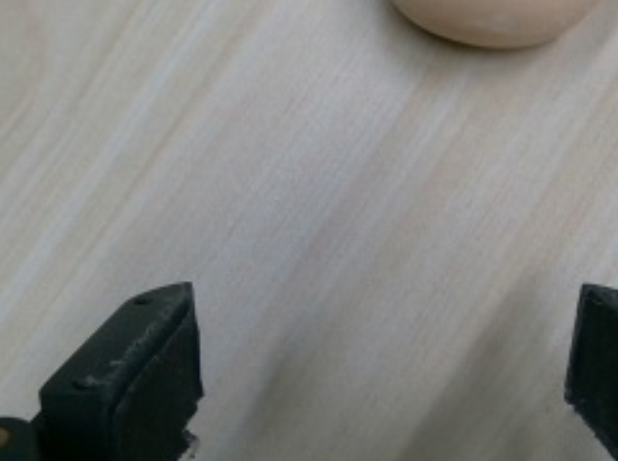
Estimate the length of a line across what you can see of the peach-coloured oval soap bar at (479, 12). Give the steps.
True size ≈ 3.9 cm
Opposite edges: (403, 12), (585, 12)
Size in the image = 585 - 403 = 182 px
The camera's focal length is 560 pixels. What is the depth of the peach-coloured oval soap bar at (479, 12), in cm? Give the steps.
Distance from the camera = focal length * true size / size in the image = 560 * 3.9 / 182 = 12.0 cm
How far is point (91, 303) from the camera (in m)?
0.135
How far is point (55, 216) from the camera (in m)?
0.140
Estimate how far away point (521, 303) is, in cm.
12.3
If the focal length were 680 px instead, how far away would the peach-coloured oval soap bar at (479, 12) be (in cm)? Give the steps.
Distance from the camera = focal length * true size / size in the image = 680 * 3.9 / 182 = 14.6 cm
